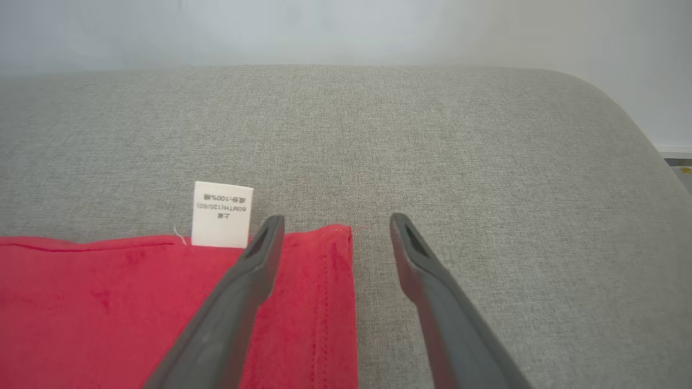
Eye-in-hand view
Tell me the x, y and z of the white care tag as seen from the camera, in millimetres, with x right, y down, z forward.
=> -58, -6, 123
